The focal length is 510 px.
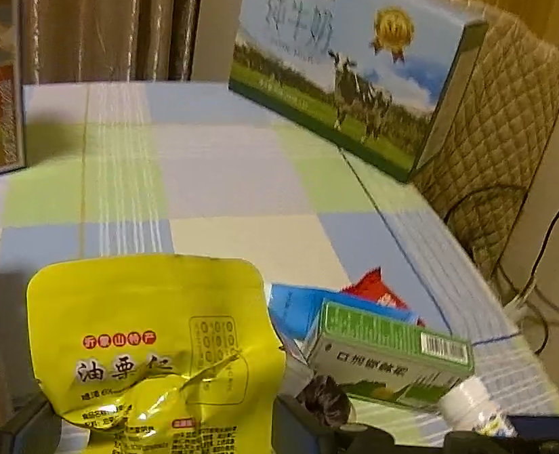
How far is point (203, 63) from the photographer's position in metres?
1.417

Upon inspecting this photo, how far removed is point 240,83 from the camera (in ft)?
2.177

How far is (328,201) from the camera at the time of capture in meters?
0.525

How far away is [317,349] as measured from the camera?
31.7 centimetres

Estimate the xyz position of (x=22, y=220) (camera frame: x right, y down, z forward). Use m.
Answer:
(-0.220, -0.009, 0.398)

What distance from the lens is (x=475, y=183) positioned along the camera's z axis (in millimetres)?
886

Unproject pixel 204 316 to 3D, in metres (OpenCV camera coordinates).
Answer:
(-0.021, 0.025, 0.140)

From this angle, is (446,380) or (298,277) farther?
(298,277)

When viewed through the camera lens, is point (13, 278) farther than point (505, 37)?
No

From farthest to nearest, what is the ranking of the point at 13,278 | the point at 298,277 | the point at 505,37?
the point at 505,37
the point at 298,277
the point at 13,278

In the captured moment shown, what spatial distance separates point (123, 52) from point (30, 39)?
0.287 metres

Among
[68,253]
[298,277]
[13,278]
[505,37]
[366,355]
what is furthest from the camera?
[505,37]

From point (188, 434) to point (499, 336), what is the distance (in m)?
0.388

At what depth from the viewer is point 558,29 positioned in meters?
0.817

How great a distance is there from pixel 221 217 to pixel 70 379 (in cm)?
34.5

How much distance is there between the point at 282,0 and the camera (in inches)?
22.55

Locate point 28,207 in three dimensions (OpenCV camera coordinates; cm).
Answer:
(-22.1, -2.1, 41.1)

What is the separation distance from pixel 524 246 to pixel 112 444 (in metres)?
1.017

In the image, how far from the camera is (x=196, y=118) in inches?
23.62

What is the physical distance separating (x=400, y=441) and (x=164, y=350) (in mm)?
256

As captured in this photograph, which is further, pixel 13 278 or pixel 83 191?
pixel 83 191

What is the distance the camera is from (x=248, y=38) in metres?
0.625

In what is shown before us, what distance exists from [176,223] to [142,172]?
84 mm
